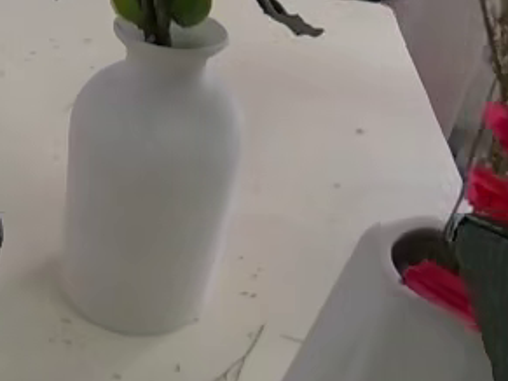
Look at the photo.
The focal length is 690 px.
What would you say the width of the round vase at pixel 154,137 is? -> 7.0 cm
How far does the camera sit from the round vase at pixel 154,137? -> 26.5 cm
